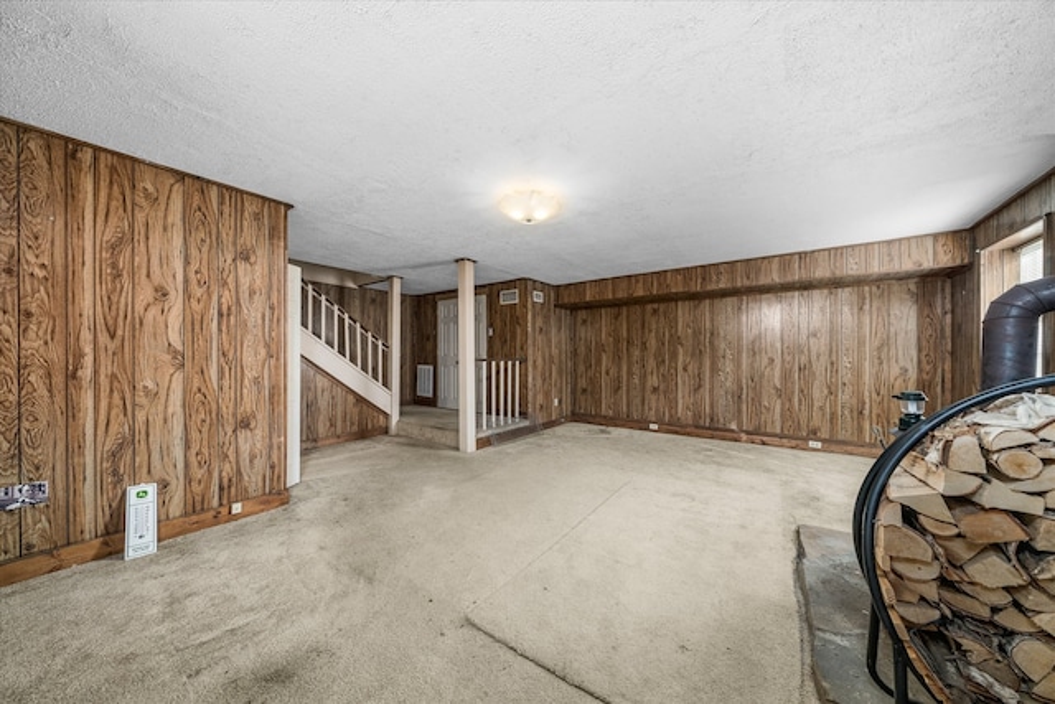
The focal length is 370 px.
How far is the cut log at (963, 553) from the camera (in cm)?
107.2
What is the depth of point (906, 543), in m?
1.119
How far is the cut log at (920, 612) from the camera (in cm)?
111.8
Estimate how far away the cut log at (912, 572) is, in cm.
111.0
